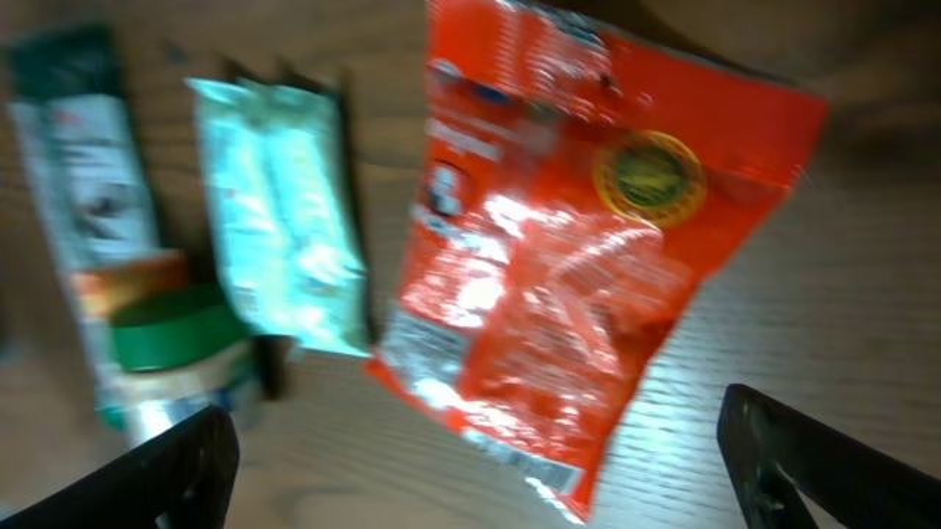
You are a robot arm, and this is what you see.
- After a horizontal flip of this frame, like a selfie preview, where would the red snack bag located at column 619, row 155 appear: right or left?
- Left
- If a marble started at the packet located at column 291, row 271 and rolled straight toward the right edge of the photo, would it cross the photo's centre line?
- Yes
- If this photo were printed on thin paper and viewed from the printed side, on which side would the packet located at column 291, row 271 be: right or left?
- Left
